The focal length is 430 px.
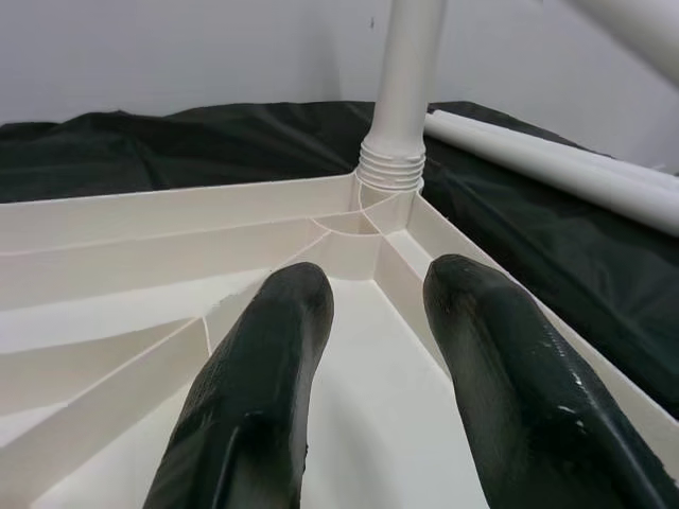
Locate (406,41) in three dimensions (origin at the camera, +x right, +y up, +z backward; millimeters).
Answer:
(40, 132, -267)

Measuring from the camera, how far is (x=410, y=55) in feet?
0.89

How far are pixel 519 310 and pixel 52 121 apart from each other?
1.590ft

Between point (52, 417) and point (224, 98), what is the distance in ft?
1.34

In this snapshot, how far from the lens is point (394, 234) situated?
32.3 cm

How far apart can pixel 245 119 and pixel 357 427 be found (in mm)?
394

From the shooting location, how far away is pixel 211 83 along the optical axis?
0.47m

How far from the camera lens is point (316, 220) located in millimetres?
276

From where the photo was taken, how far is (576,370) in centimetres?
6.1

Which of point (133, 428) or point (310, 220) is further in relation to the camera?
point (310, 220)

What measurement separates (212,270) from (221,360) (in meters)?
0.20

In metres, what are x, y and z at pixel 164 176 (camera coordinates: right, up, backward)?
(-0.159, 0.069, -0.383)

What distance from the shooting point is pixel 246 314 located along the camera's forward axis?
0.244ft

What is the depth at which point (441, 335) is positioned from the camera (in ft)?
0.30

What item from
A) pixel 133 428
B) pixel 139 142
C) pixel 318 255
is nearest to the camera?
pixel 133 428

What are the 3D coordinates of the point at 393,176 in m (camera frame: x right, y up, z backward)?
(0.036, 0.055, -0.307)

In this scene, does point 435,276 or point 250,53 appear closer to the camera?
point 435,276

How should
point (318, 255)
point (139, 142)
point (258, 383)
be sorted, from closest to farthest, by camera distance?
point (258, 383) → point (318, 255) → point (139, 142)

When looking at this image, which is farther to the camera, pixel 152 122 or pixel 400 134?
pixel 152 122

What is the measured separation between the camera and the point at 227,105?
496 mm

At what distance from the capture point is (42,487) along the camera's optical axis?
0.507ft

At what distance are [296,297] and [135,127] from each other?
441mm

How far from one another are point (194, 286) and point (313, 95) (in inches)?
14.46
